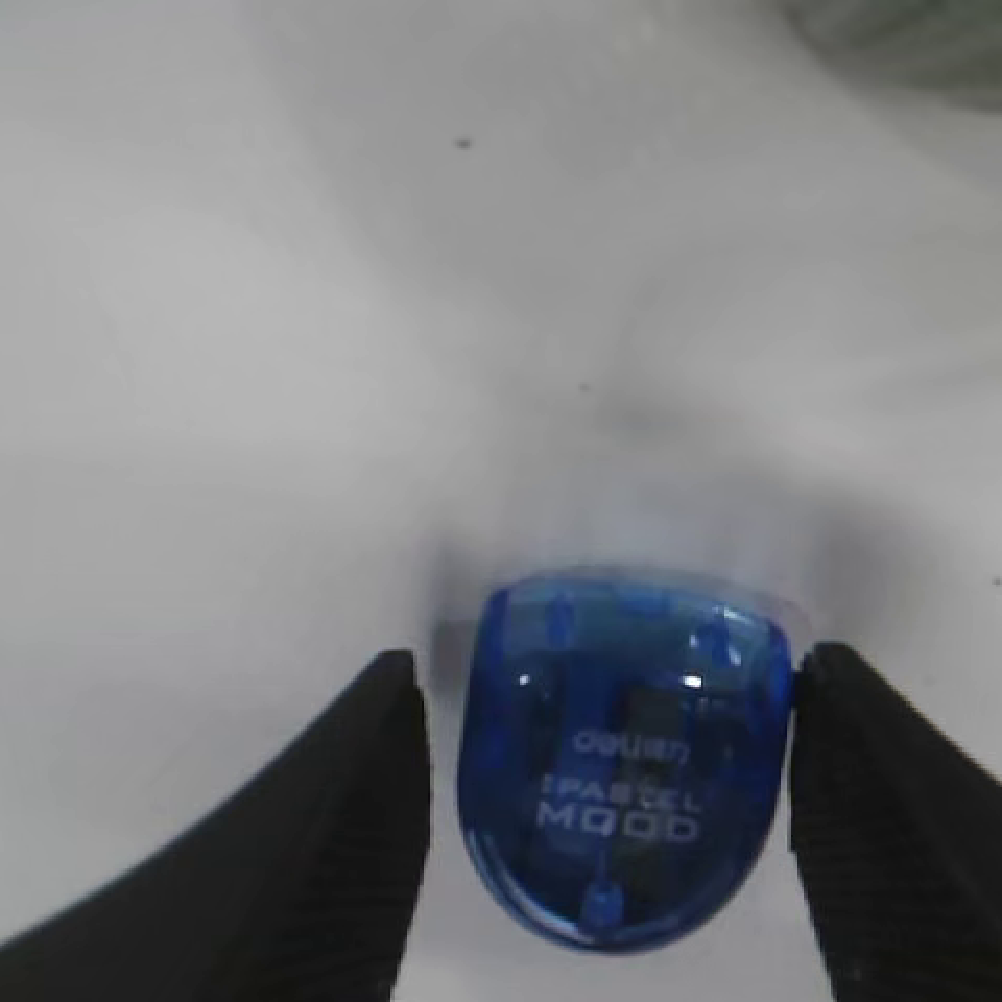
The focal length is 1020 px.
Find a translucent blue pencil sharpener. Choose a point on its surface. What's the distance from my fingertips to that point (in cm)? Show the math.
Where the fingertips would meet: at (605, 677), depth ≈ 12.1 cm
Translucent blue pencil sharpener: at (627, 700), depth ≈ 11.5 cm
Ahead = object depth − fingertip depth = 11.5 − 12.1 = -0.6 cm
Right of the fingertips ≈ 0.3 cm
Down from the fingertips ≈ 0.1 cm
Distance = √(ahead² + right² + down²) = √((-0.6)² + 0.3² + 0.1²) = 0.7 cm
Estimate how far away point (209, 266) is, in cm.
12.3
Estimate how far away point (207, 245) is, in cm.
12.2
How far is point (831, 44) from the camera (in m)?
0.118
